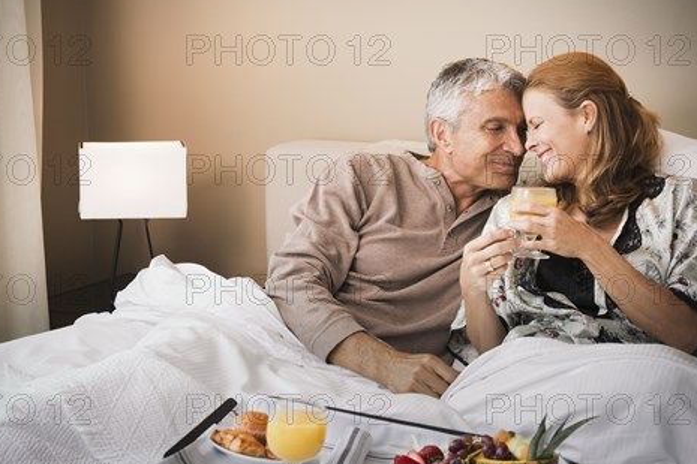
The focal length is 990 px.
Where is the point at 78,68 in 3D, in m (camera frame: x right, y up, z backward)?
(-1.06, 0.65, -3.87)

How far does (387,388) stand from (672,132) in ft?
3.90

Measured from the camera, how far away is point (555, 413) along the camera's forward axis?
1.67m

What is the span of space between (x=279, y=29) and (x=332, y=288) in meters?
1.31

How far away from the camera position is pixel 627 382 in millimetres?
1668

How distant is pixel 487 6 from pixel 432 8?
7.4 inches

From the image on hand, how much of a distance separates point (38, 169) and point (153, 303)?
1.00m

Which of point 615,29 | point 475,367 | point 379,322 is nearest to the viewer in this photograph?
point 475,367

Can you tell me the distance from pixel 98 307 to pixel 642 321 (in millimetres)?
2154

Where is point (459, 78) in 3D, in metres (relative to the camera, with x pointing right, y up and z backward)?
(0.28, 0.39, -2.51)

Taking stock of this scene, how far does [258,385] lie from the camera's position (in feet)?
6.61

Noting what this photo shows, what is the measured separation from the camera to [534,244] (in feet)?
6.81

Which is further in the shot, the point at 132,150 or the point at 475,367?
the point at 132,150

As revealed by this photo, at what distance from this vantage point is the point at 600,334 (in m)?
2.12

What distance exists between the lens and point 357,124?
3.34 m

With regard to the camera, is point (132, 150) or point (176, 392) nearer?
point (176, 392)

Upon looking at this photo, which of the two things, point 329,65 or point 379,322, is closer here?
point 379,322

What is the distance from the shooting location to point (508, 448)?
1.45 m

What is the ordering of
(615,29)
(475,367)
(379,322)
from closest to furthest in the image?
(475,367)
(379,322)
(615,29)

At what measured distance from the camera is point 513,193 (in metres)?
2.09

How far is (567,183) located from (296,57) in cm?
142

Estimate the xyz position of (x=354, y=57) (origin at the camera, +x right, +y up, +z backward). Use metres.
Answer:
(0.02, 0.59, -3.32)

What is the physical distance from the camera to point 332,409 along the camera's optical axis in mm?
1770
